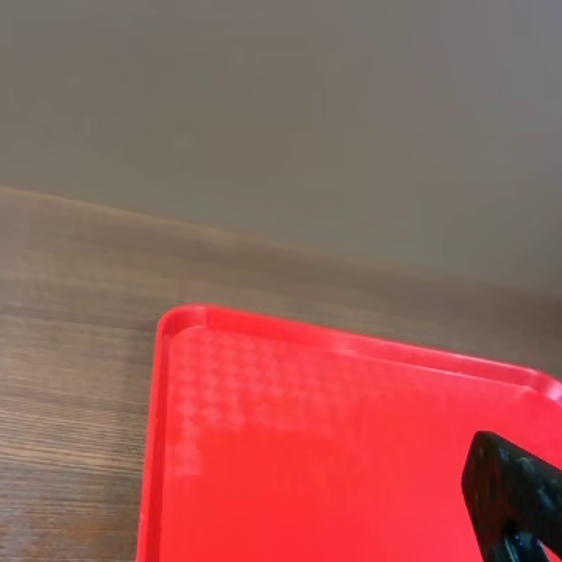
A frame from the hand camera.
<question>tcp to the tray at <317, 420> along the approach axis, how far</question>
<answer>0.218 metres</answer>
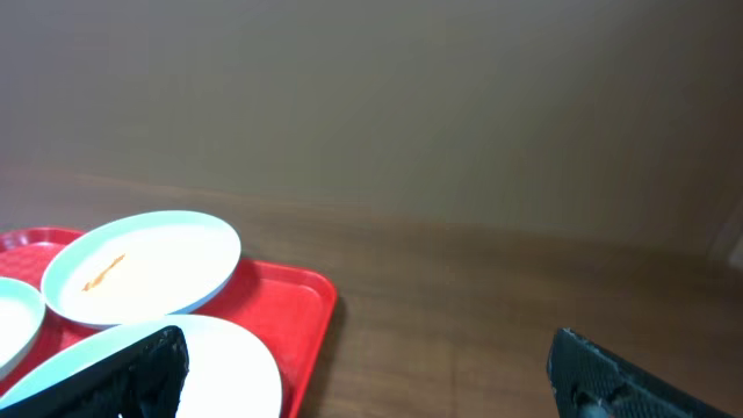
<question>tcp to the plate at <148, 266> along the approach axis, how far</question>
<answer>0.277 metres</answer>
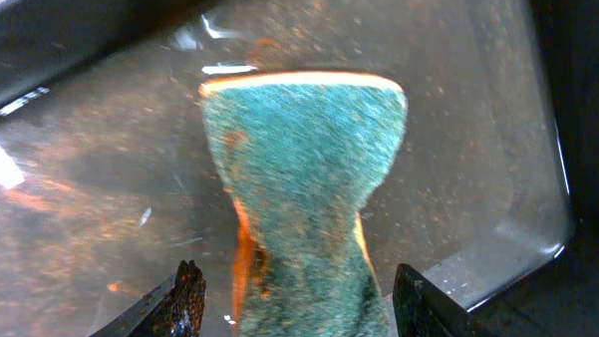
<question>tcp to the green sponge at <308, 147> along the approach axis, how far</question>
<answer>0.021 metres</answer>
